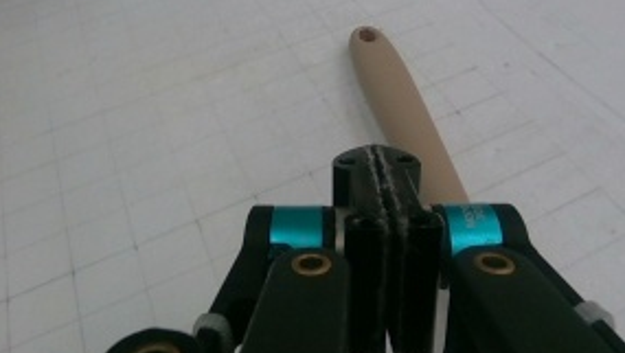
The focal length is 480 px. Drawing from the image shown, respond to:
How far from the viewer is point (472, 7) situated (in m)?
0.248

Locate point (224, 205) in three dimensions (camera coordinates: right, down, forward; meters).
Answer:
(-0.034, 0.011, 0.188)

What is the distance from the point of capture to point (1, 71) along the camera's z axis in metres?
0.251

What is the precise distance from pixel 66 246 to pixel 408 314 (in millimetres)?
152

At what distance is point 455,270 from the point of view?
6.9cm

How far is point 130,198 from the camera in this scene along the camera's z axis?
19.4 centimetres

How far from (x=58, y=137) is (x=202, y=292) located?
4.33 inches

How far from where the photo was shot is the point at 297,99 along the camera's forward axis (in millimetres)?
219

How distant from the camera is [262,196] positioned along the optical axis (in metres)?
0.189

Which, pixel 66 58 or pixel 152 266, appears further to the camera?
pixel 66 58

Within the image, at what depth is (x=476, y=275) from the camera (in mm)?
66

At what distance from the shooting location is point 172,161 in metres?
0.204

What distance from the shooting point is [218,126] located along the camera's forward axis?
0.700 feet

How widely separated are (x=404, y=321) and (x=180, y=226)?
0.408ft

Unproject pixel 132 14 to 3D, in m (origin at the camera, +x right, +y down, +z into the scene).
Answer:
(-0.102, -0.093, 0.271)

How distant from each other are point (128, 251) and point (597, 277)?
0.166 metres

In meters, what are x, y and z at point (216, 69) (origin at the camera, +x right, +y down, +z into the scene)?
(-0.048, -0.053, 0.237)

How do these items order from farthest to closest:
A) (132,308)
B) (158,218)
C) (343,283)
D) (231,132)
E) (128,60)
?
(128,60), (231,132), (158,218), (132,308), (343,283)

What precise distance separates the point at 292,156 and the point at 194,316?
7.4 centimetres

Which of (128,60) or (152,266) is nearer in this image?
(152,266)

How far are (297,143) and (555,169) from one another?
10.4 cm

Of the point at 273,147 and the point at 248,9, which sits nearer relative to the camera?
the point at 273,147

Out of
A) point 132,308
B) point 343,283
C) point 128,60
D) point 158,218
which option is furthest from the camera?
point 128,60
